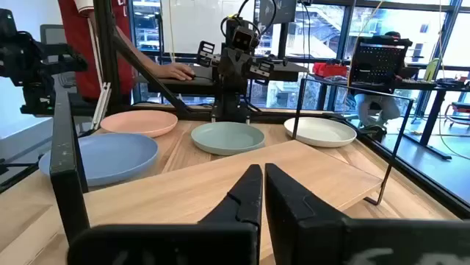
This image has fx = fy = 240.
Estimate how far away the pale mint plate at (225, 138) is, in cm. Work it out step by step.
True span: about 17.7 cm
Edges: (192, 138), (264, 138)
Apparent span = 264 - 192 = 72 px
Depth = focal length * true span / apparent span = 240 * 17.7 / 72 = 59.0 cm
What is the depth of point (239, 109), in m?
0.753
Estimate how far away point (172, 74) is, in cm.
107.5
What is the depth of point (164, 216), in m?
0.273
